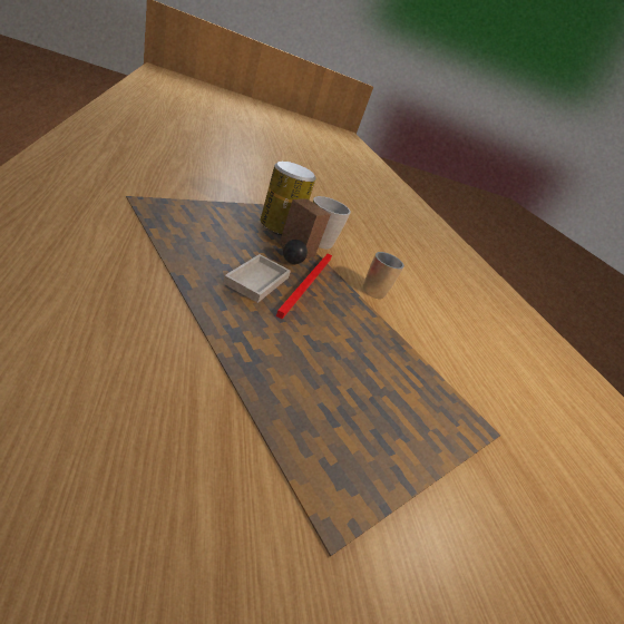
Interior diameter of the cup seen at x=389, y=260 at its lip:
43mm
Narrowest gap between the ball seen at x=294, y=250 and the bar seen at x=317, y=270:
21mm
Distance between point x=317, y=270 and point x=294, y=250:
48mm
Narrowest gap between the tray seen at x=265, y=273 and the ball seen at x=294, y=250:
28mm
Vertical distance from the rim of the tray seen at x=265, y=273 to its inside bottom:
10mm
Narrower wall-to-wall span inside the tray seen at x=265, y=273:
48mm
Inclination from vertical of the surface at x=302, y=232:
0°
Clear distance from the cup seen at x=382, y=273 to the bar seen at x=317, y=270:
70mm
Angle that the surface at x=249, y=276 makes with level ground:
2°
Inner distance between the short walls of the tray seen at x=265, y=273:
84mm
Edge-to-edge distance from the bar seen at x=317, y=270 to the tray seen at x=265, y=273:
24mm
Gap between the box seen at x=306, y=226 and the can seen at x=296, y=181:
11mm
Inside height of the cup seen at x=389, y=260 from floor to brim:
60mm
